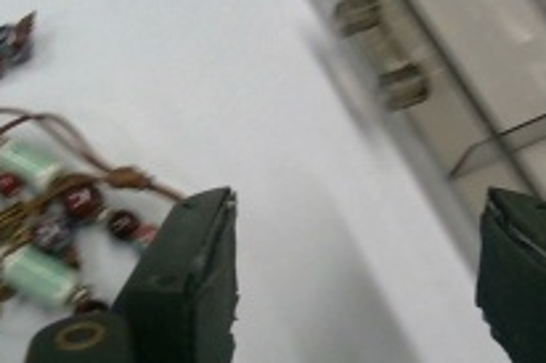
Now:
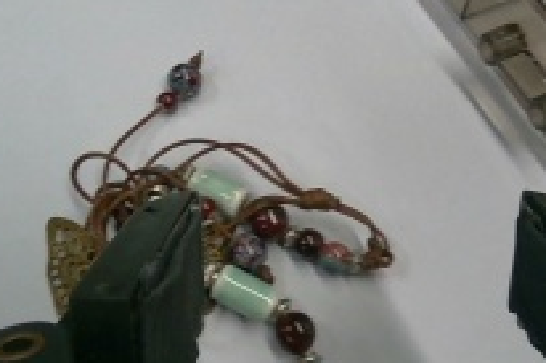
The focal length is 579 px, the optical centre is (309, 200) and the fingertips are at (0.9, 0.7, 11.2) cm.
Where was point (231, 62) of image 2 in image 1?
[73, 25]
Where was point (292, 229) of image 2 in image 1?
[107, 209]
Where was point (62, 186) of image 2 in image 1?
out of view
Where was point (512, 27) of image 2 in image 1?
out of view
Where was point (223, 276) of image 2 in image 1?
[16, 259]
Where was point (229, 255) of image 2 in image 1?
[31, 236]
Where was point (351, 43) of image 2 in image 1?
[206, 9]
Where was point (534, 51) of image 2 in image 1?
[391, 24]
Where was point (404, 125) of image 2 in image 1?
[251, 100]
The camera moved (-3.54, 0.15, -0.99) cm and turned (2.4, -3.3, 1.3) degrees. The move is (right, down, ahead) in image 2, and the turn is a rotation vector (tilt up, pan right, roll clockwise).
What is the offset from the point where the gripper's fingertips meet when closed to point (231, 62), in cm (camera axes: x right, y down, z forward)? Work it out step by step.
Same point in image 1: (73, 25)
Lens distortion: small
Without the rotation = (73, 25) rotated by (-2.4, 3.3, -1.3) degrees = (110, 59)
Disparity in x = 110 - 231 = -121 px
Pixels from centre = 110 - 309 = -199 px
Depth = (focal length * move right - pixels from centre * move ahead) / disparity = (579 * (-3.54) - (-199) * (-0.99)) / (-121) = (-2049.66 - 197.01) / (-121) = -2246.67 / (-121) = 18.6 cm
Right of the camera = (x - centre x) * depth / focal length = (231 - 309) * 18.6 / 579 = -2.5 cm
Down from the camera = (y - centre y) * depth / focal length = (62 - 200) * 18.6 / 579 = -4.4 cm
From the fingertips = (right, down, depth) - fingertips = (-2.5, -4.4, 18.6) - (0.9, 0.7, 11.2) = (-3.4, -5.1, 7.4) cm
Would the fingertips close on that exact spot? no
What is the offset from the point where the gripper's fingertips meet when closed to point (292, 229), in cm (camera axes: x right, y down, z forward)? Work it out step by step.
Same point in image 1: (107, 209)
Lens distortion: small
Without the rotation = (107, 209) rotated by (-2.4, 3.3, -1.3) degrees = (144, 237)
Disparity in x = 144 - 292 = -148 px
Pixels from centre = 144 - 309 = -165 px
Depth = (focal length * move right - pixels from centre * move ahead) / disparity = (579 * (-3.54) - (-165) * (-0.99)) / (-148) = (-2049.66 - 163.35) / (-148) = -2213.01 / (-148) = 15.0 cm
Right of the camera = (x - centre x) * depth / focal length = (292 - 309) * 15.0 / 579 = -0.4 cm
Down from the camera = (y - centre y) * depth / focal length = (229 - 200) * 15.0 / 579 = 0.8 cm
From the fingertips = (right, down, depth) - fingertips = (-0.4, 0.8, 15.0) - (0.9, 0.7, 11.2) = (-1.3, 0.1, 3.8) cm
Would the fingertips close on that exact spot? no
